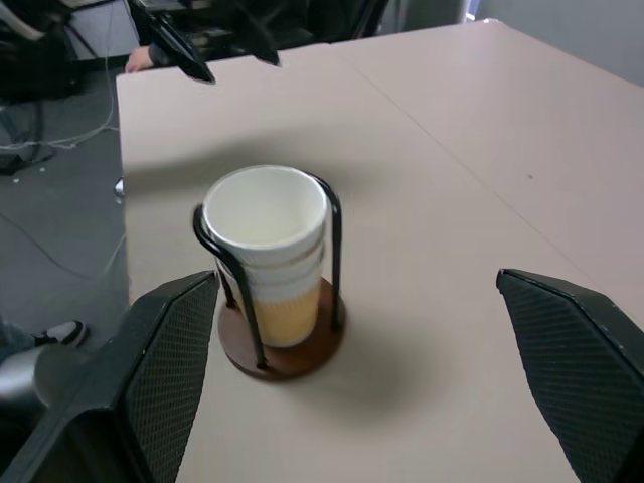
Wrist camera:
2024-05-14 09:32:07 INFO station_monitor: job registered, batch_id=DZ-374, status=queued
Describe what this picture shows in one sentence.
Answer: A stack of cups stands in a holder with a round brown base and black wire sides on a pale table, with dark gripper fingers at the lower edges and another dark robot gripper at the top left.
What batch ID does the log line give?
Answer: The batch ID is DZ-374.
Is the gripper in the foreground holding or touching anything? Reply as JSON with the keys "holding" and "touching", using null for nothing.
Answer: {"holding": null, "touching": null}
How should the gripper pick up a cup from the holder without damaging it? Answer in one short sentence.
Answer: Grip the top cup gently by its rim and lift it straight up so it clears the black wires without being crushed.
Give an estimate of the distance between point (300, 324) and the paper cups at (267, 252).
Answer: Roughly 91 mm.
